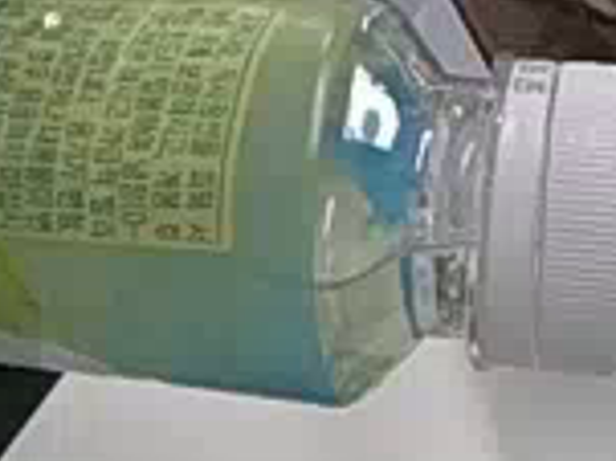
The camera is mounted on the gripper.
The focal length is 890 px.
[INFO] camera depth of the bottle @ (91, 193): 4.4 inches
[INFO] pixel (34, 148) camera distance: 4.5 inches
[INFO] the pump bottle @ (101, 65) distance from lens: not in the image
